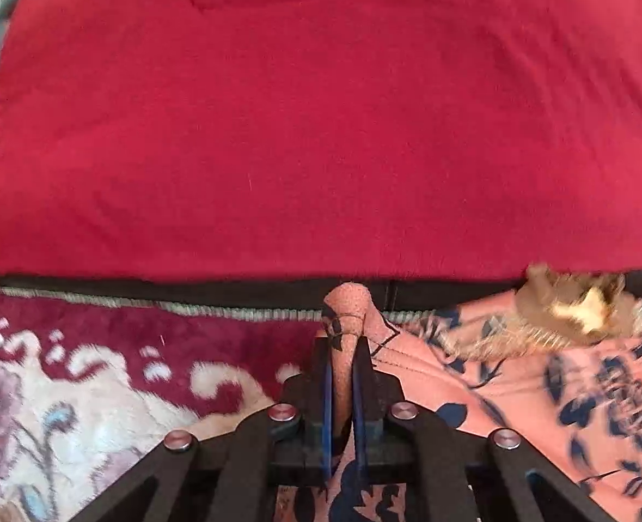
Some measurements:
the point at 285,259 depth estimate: 260 millimetres
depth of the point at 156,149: 247 millimetres
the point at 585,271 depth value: 254 millimetres
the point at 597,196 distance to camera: 242 millimetres
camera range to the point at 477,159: 247 millimetres
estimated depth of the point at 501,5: 218 millimetres
